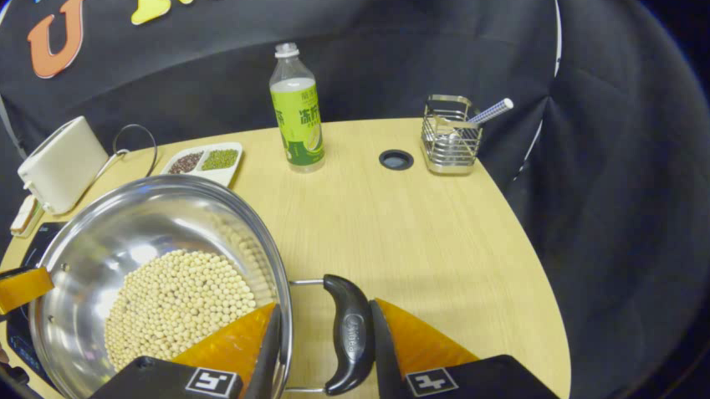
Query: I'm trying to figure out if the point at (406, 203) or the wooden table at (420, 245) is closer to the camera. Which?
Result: the wooden table at (420, 245)
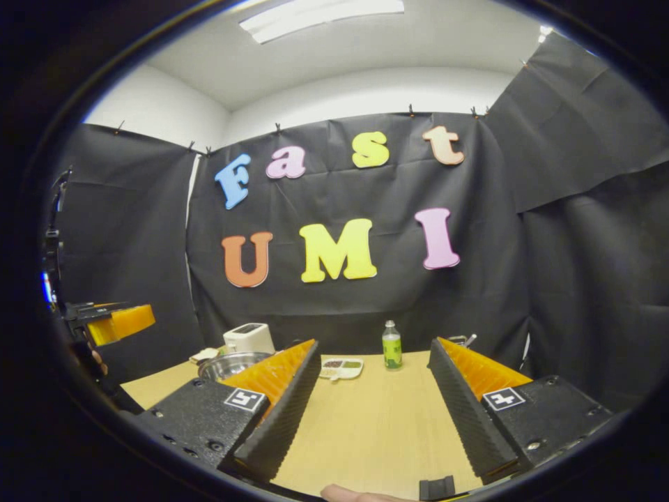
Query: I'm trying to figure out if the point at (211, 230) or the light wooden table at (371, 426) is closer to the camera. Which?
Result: the light wooden table at (371, 426)
